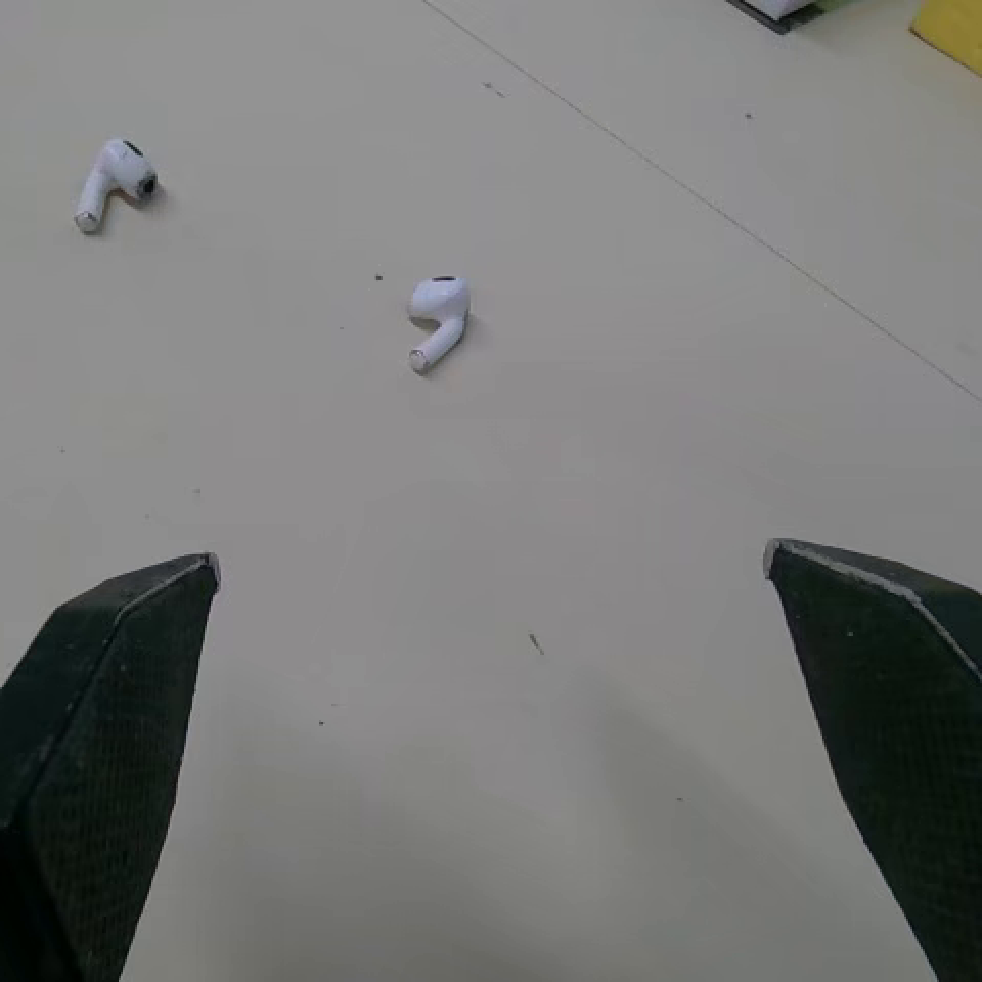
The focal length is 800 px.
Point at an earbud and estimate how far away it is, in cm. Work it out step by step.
Location: (440, 297)
Edge pixels: (439, 279), (439, 359)
Apparent size = 359 - 279 = 80 px
True size ≈ 2.2 cm
Distance from the camera = focal length × true size / apparent size = 800 × 2.2 / 80 = 22.0 cm
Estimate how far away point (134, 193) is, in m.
0.226
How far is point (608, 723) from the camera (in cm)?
15.6
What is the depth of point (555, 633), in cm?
17.6
